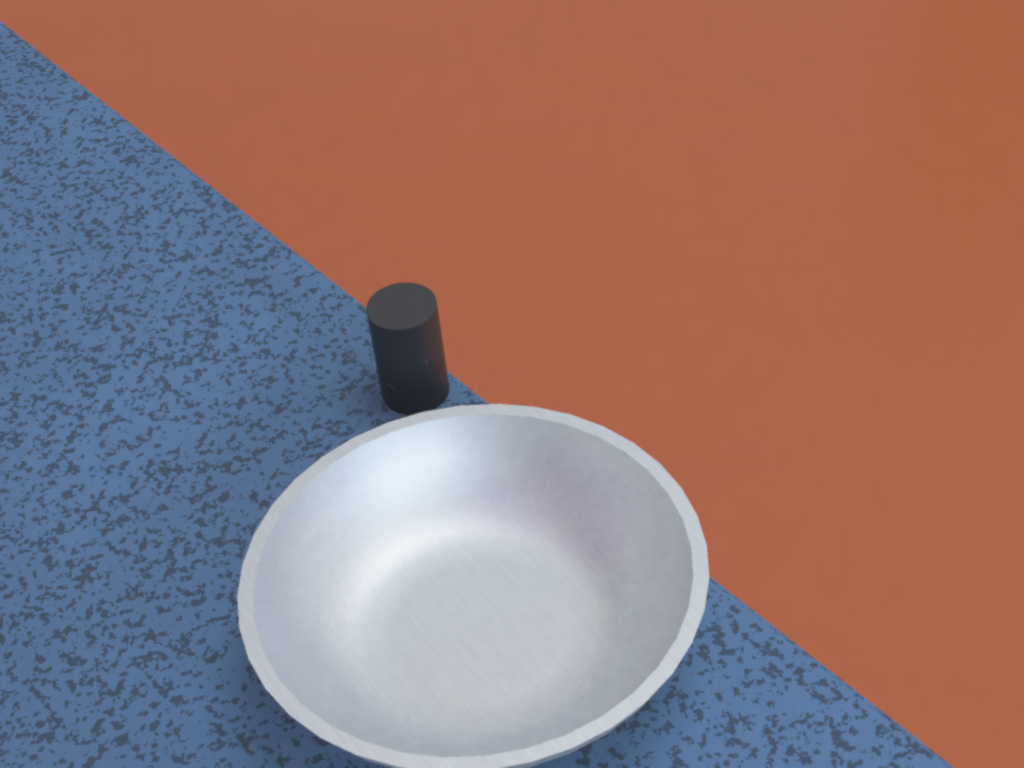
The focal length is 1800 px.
The depth of pixel column 645, row 442 is 1254 mm.
The distance between the lens and pixel column 533, row 552 is 374 mm.
The camera is separated from pixel column 879, row 566 by 1158 mm.
From where the picture was taken, the cap at column 408, row 347 is about 397 mm away.
Pixel column 482, row 565 and pixel column 635, row 7 differ in depth, and the closer of them is pixel column 482, row 565.
Of the two, pixel column 471, row 376 and the bowl at column 473, row 588, the farther is pixel column 471, row 376.
Pixel column 360, row 578 is at a depth of 371 mm.
